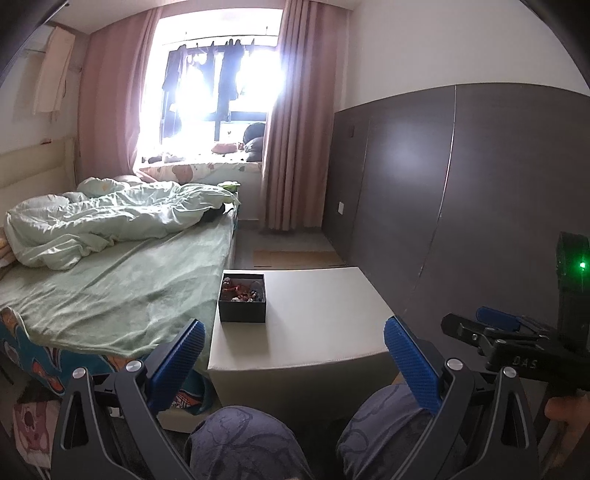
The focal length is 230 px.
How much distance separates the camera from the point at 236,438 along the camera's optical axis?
0.645 feet

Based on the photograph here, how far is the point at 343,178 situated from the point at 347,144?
10.79 inches

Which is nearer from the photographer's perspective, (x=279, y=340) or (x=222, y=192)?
(x=279, y=340)

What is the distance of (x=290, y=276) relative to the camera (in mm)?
678

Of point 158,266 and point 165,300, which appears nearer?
point 165,300

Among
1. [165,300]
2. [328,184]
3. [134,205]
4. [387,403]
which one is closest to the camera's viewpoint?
[387,403]

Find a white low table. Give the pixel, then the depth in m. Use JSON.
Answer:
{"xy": [317, 325], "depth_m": 0.494}

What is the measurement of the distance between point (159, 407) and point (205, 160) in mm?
2238

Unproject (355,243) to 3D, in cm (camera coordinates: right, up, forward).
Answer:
(41.5, 6.9, 152.4)

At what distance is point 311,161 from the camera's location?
1870mm

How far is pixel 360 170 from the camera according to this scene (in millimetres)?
1405

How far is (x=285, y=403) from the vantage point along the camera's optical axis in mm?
437

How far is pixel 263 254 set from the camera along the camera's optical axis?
173.7 centimetres

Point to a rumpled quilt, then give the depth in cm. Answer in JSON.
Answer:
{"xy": [117, 220], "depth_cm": 74.5}

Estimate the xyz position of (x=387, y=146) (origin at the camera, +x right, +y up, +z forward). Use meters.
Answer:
(0.510, 0.585, 1.073)

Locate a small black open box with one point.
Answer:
(242, 300)

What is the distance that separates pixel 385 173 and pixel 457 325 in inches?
46.01

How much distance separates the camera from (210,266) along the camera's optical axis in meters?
0.678

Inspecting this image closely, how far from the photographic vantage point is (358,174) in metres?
1.440

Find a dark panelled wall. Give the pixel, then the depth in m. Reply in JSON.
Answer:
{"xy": [461, 203], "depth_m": 0.633}

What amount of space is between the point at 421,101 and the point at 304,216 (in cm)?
148.9
